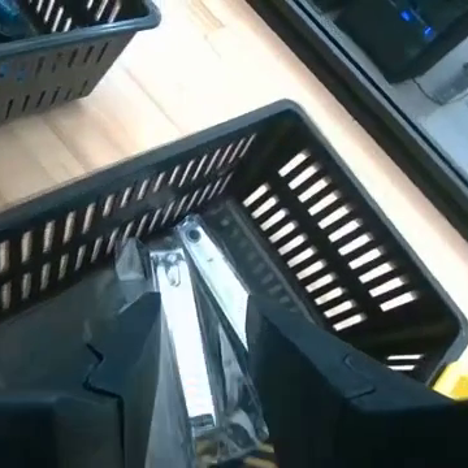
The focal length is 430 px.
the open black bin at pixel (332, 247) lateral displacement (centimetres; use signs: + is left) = -5.7
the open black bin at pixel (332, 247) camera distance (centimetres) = 17.9
